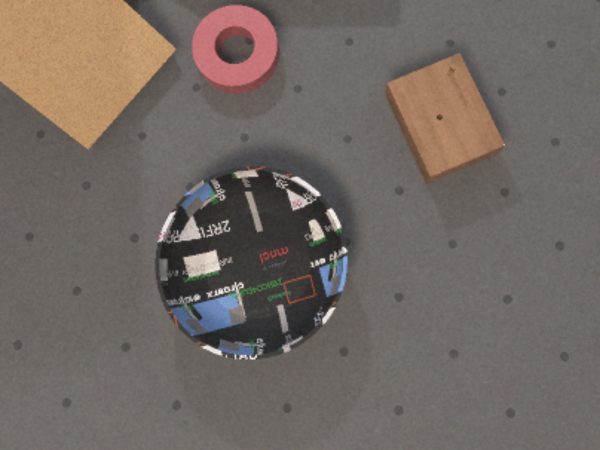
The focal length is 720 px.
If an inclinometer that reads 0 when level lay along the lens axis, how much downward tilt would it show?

82°

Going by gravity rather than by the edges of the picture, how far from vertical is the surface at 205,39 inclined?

90°

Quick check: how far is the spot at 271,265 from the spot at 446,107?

17.9cm

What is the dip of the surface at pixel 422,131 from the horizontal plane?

0°

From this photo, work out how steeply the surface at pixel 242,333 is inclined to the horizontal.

41°

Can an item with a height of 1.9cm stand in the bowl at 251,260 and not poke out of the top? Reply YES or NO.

YES

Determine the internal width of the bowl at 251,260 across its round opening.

13.1cm

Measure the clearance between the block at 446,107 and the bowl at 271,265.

7.6cm

